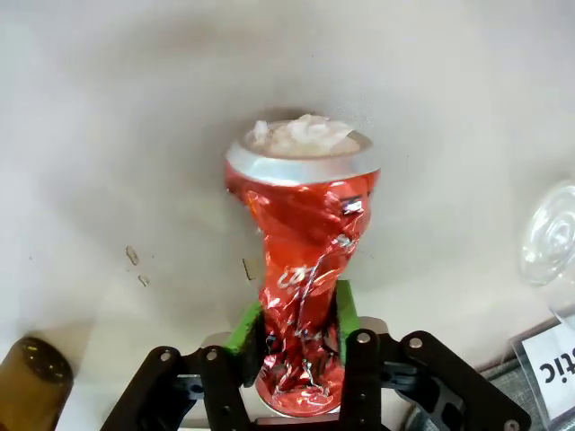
Question: Tell me the distance between the camera and the spot at (x=45, y=119). Give it in metres.
Answer: 0.117m

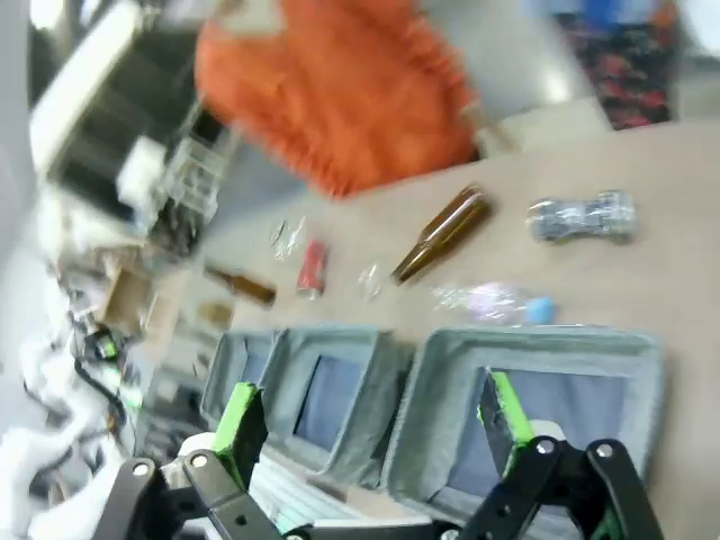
Question: Tell me the distance between the camera and the spot at (x=163, y=523). Give it in metres.
Answer: 0.086m

